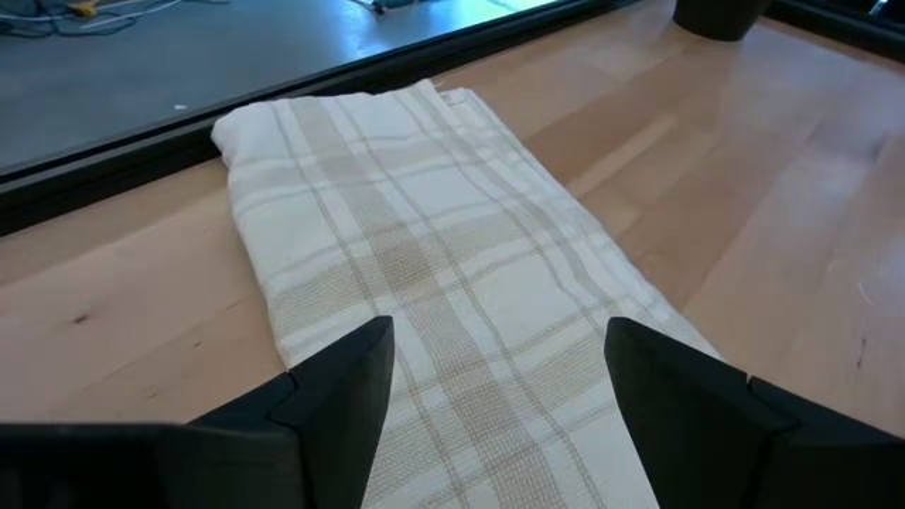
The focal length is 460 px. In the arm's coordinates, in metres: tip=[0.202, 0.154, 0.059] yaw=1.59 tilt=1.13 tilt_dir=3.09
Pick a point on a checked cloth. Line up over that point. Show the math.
Checked cloth: pixel (412, 255)
Spot straight below the gripper: (456, 459)
Error right in the picture ≈ -0.022 m
Error up in the picture ≈ 0.097 m
Picture right, in the arm's axes = (cos(yaw), sin(yaw)) = (cos(1.59), sin(1.59)) = (-0.019, 1.000)
Picture up, in the arm's axes = (-sin(yaw), cos(yaw)) = (-1.000, -0.019)
Move = error right × picture right + error up × picture up = -0.022 × (-0.019, 1.000) + 0.097 × (-1.000, -0.019) = (-0.097, -0.024) m
New position = tip + move = (0.202, 0.154) + (-0.097, -0.024) = (0.105, 0.130) m
Length of the move = √((-0.097)² + (-0.024)²) = 0.100 m
Lined up to begin with (within 0.02 m)? 0.100 ≥ 0.02, so no
